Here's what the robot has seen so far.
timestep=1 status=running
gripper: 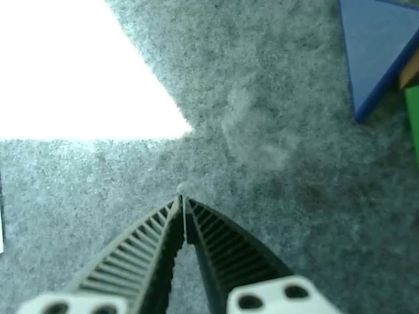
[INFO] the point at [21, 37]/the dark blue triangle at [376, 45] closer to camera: The dark blue triangle at [376, 45]
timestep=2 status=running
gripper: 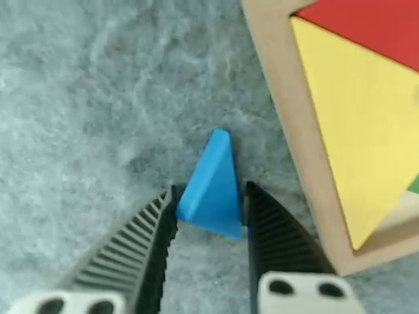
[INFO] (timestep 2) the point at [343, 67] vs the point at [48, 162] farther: The point at [48, 162]
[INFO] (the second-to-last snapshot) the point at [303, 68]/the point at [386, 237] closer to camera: The point at [386, 237]
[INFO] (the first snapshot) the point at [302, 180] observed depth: 13 cm
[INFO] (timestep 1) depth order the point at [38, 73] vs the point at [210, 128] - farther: The point at [38, 73]
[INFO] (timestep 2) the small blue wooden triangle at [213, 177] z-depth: 10 cm
